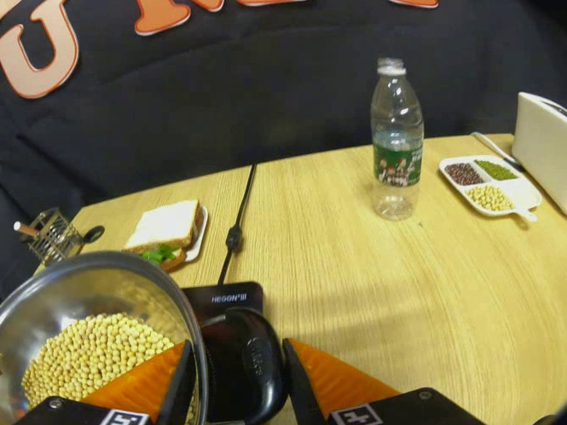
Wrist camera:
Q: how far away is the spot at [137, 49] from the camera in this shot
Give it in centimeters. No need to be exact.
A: 40 centimeters.
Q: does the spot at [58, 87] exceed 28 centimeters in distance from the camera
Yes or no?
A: Yes.
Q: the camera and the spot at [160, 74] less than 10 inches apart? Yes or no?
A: No.
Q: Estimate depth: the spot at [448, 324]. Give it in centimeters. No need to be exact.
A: 22 centimeters.
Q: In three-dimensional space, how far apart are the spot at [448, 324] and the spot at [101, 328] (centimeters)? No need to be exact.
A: 34 centimeters.
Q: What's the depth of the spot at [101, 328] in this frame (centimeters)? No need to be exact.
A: 19 centimeters.
